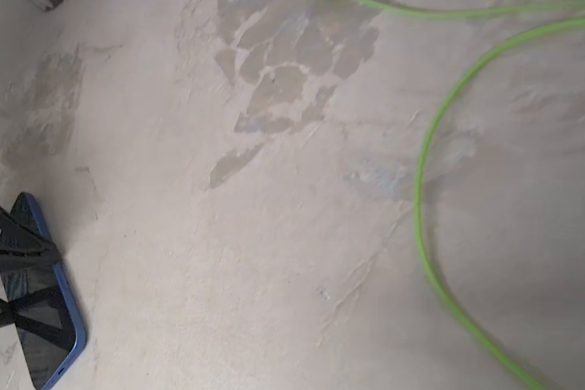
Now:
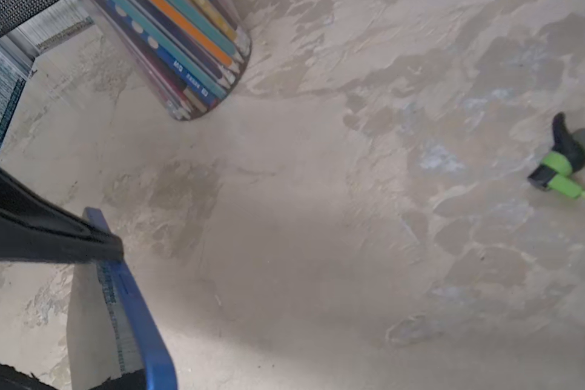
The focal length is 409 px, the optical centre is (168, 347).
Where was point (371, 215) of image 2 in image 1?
[194, 65]
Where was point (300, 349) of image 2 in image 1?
[152, 210]
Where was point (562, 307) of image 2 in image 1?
[327, 110]
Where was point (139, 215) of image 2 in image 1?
[27, 121]
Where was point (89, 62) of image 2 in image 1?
out of view
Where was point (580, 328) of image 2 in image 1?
[338, 125]
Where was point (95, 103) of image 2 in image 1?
out of view
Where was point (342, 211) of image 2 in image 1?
[173, 67]
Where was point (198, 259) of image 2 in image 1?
[73, 150]
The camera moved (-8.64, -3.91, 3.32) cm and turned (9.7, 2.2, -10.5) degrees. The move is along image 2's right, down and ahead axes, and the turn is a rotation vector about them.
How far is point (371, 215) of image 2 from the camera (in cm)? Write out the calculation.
Match in image 1: (194, 65)
Lens distortion: small, but non-square pixels can throw off triangulation
Estimated depth ≈ 23.4 cm
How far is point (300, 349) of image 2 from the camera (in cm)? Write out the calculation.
Match in image 1: (152, 210)
Lens distortion: small, but non-square pixels can throw off triangulation
Estimated depth ≈ 23.7 cm
